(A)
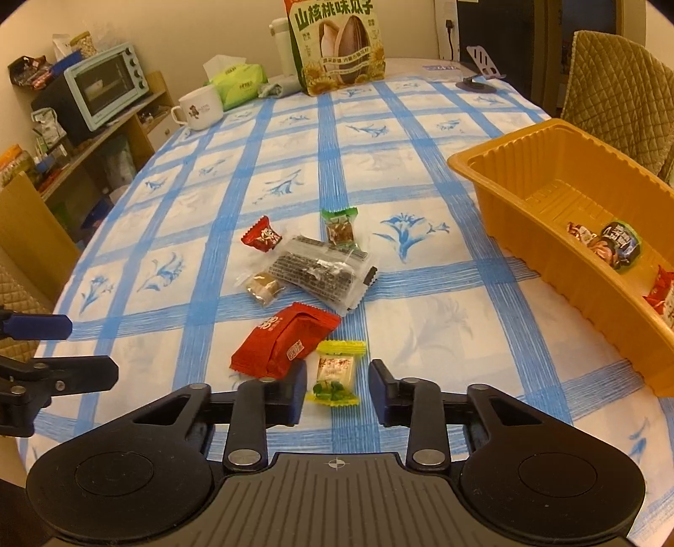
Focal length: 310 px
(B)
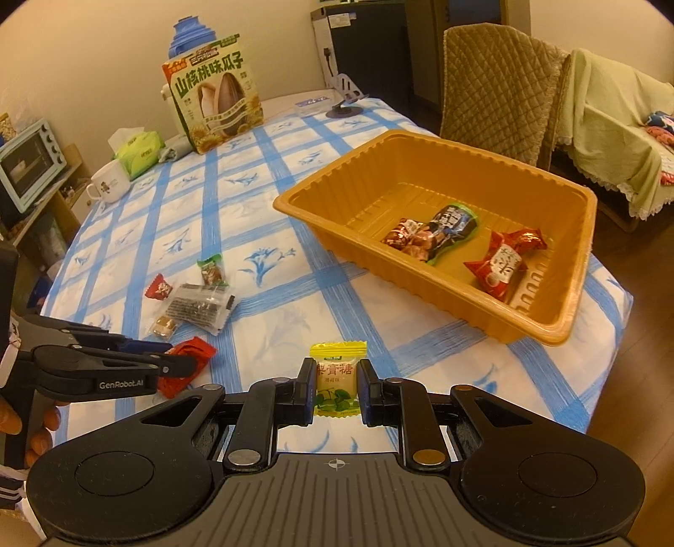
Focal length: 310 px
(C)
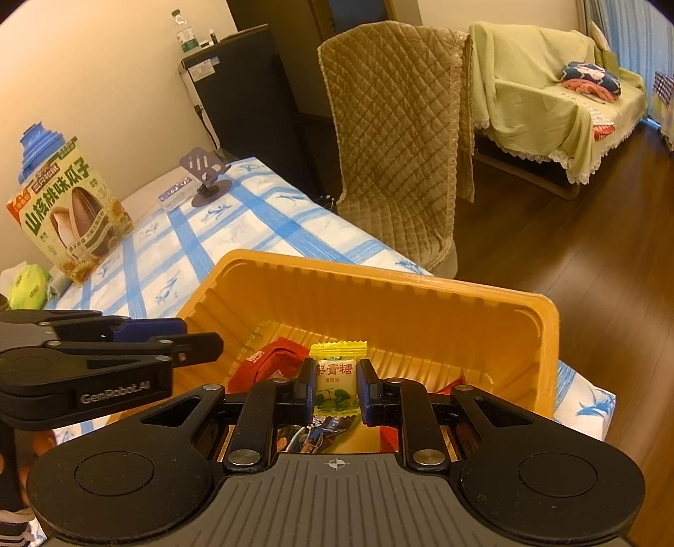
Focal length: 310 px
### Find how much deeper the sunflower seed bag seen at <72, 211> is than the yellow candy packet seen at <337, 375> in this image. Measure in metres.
0.305 m

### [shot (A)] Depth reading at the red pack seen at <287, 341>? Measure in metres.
0.189 m

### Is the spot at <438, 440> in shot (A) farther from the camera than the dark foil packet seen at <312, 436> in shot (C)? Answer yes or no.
no

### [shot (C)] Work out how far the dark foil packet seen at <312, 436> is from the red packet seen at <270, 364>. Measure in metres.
0.068 m

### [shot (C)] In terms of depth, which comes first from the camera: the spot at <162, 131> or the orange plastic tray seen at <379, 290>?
the orange plastic tray seen at <379, 290>

